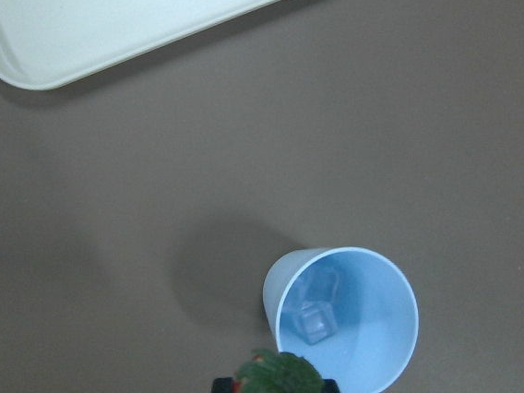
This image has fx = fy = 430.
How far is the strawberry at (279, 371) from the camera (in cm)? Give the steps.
Actual span ~ 2.7 cm
Endpoints: (237, 371), (317, 371)
Apparent span = 317 - 237 = 80 px
Distance = focal length * actual span / apparent span = 430 * 2.7 / 80 = 14.5 cm
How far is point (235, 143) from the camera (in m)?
0.299
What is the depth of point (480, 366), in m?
0.317
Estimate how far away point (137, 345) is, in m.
0.278
